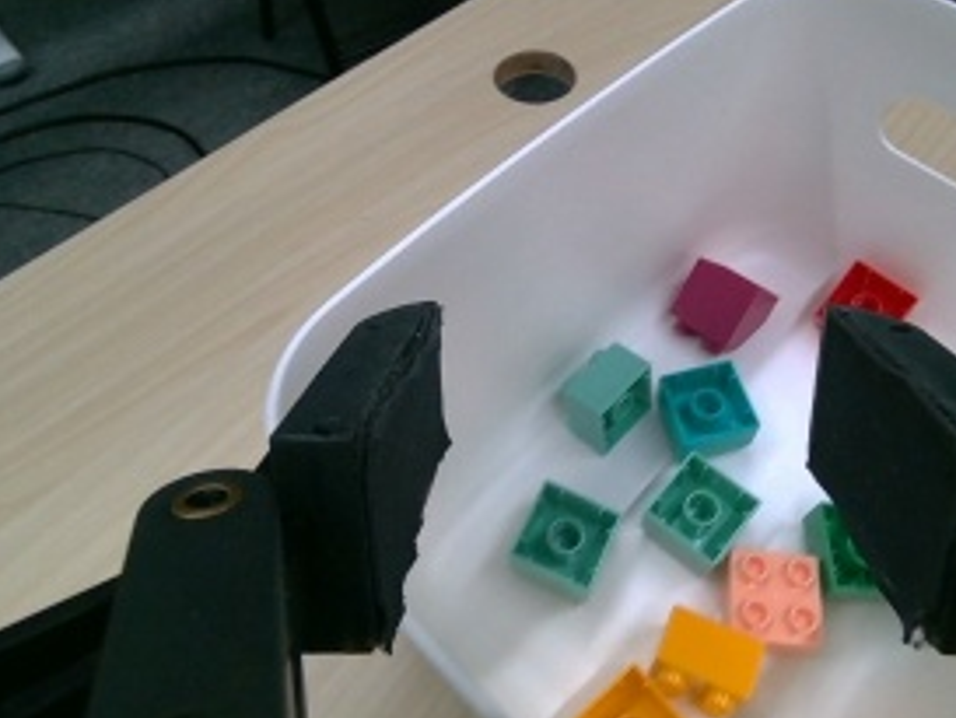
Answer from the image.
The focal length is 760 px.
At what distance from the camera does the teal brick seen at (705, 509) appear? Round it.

about 29 centimetres

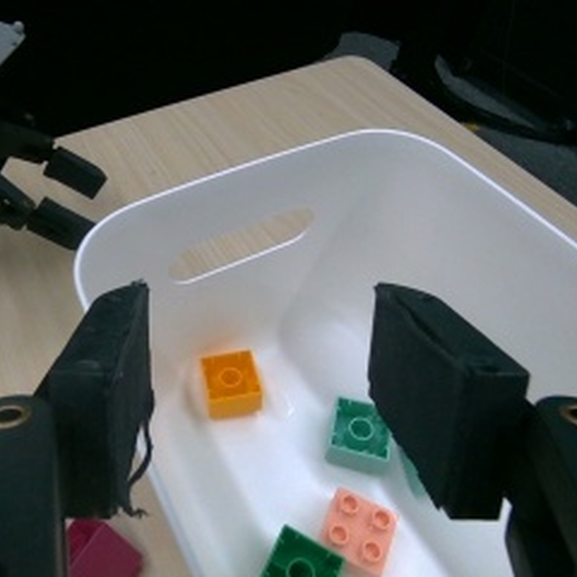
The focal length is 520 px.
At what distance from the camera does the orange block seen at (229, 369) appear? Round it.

about 30 centimetres

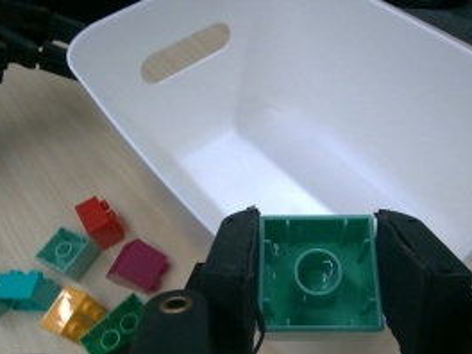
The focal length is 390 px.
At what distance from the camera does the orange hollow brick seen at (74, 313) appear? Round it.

about 27 centimetres

